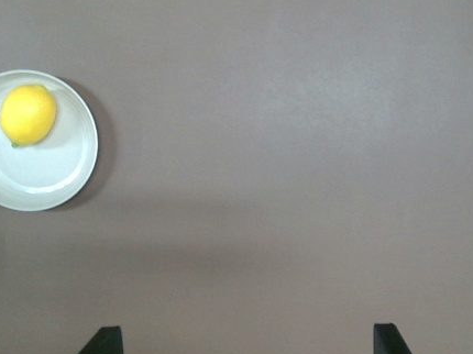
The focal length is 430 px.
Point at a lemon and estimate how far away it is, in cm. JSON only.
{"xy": [29, 113], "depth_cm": 55.4}
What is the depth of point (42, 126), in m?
0.569
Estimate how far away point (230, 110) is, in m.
0.620
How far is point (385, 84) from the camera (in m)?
0.621
